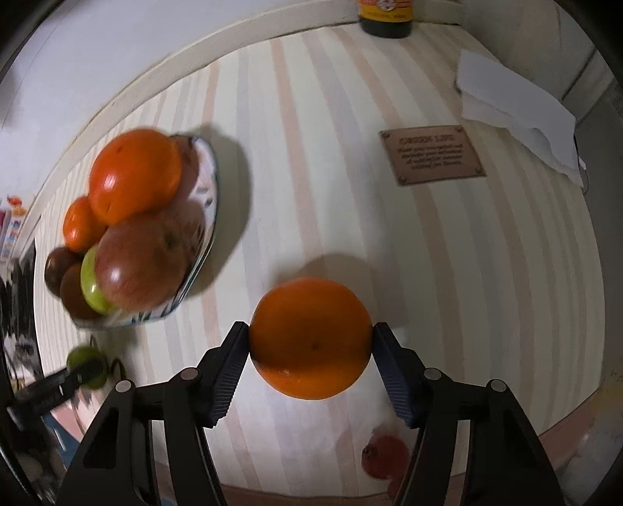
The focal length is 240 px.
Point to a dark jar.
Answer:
(385, 17)

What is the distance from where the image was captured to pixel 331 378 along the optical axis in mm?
95

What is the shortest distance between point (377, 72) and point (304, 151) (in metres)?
0.11

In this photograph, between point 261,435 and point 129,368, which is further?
point 129,368

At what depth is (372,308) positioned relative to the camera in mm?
141

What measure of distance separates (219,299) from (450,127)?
22.1 cm

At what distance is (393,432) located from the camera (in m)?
0.13

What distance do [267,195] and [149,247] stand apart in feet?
0.29

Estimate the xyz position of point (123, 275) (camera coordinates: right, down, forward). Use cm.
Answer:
(-10.8, 0.6, 10.8)

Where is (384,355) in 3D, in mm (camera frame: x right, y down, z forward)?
(30, 37, 89)

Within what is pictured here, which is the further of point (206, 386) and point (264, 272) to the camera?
point (264, 272)

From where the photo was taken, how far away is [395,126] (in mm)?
152

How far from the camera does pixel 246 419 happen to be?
14.6cm

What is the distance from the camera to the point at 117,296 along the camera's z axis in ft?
0.37

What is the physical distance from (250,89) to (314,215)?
156mm

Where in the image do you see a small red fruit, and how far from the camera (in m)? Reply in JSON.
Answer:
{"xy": [385, 455], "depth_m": 0.105}

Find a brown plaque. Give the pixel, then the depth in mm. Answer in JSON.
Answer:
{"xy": [432, 154], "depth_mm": 144}

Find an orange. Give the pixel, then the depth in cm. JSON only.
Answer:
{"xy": [310, 338], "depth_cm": 9.3}

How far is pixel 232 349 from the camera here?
0.09 metres

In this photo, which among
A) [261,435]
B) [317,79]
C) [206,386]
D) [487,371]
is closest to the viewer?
[206,386]

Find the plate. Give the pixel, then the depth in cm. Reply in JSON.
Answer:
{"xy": [206, 241], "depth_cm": 13.9}

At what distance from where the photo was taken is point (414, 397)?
0.204ft
